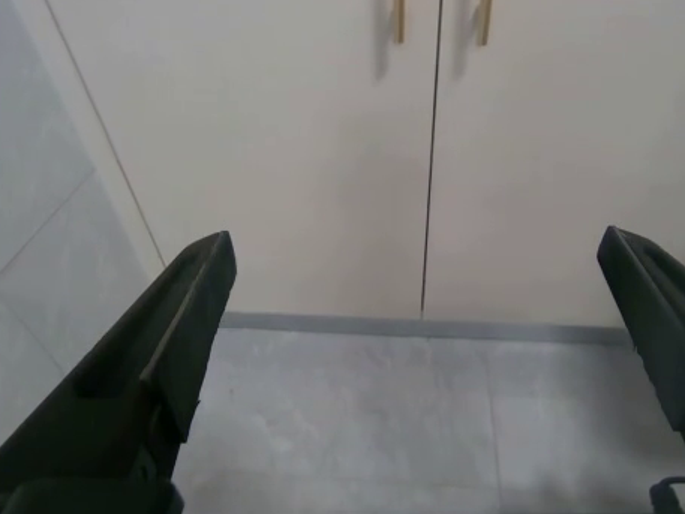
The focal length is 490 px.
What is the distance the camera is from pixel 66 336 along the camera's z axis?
0.652 m

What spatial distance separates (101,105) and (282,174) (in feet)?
0.766

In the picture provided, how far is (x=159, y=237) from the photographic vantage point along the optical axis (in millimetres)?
775

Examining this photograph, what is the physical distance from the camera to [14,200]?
56.6 cm

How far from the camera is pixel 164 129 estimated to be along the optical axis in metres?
0.644

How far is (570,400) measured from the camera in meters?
0.816

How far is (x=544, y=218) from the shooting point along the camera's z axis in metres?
0.661

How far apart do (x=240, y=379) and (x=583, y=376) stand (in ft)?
2.067

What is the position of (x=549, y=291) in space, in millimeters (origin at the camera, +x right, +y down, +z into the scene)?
(332, 55, 757)

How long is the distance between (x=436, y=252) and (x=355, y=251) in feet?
0.403

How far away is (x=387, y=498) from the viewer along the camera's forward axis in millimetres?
733

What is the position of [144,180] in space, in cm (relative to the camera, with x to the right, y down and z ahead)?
(-27.1, -10.5, 70.4)

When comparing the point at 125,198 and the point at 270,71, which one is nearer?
the point at 270,71

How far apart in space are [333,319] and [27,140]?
566mm

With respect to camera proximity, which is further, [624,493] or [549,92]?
[624,493]

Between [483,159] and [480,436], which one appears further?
[480,436]

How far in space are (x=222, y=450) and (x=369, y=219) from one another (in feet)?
1.490

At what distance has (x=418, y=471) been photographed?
2.481 ft

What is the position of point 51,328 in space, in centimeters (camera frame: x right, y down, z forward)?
(-35.4, 8.9, 62.6)

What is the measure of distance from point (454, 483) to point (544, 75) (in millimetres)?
593

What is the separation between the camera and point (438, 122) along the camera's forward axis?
0.587m
